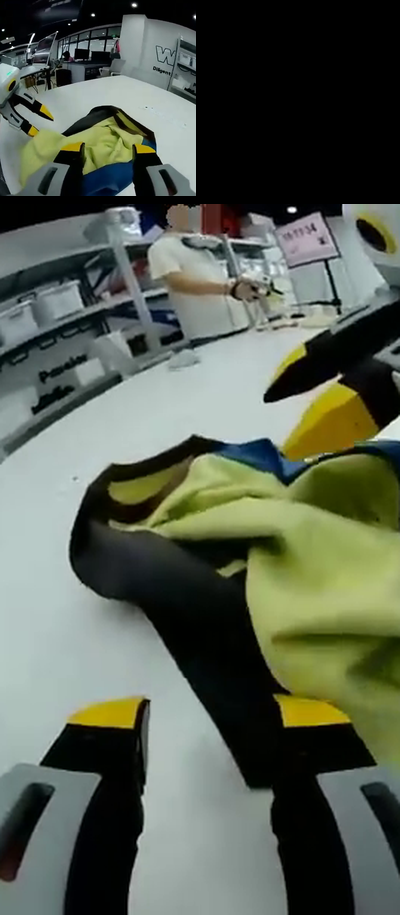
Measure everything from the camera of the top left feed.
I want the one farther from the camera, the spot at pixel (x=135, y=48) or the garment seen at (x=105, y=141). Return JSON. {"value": "spot at pixel (x=135, y=48)"}
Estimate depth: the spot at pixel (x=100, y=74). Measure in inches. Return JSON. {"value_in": 92.6}
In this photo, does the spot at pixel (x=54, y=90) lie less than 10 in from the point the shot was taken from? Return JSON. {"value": false}
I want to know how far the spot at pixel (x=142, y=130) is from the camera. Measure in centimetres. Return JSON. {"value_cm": 21.4}
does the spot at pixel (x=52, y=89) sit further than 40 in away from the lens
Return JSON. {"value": false}
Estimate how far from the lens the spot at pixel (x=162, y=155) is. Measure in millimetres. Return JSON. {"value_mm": 152}
